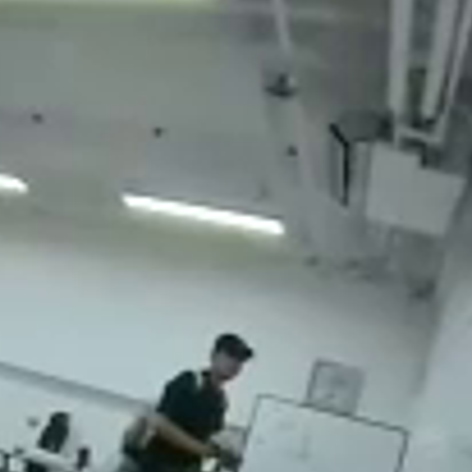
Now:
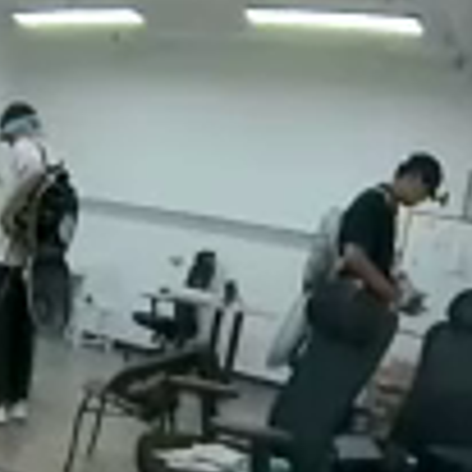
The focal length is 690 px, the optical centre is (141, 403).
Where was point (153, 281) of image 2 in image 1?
[6, 439]
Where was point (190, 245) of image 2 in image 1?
[45, 406]
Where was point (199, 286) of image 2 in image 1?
[51, 448]
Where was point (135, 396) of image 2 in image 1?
out of view
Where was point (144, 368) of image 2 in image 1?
out of view
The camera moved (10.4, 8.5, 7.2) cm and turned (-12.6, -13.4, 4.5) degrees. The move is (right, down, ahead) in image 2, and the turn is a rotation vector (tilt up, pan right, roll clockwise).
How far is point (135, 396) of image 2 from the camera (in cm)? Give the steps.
Same point in image 1: out of view, so can't triangulate
Depth by eye ≈ 291.0 cm
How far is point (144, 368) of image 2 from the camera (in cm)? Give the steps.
Same point in image 1: out of view, so can't triangulate
Depth by eye ≈ 284.5 cm
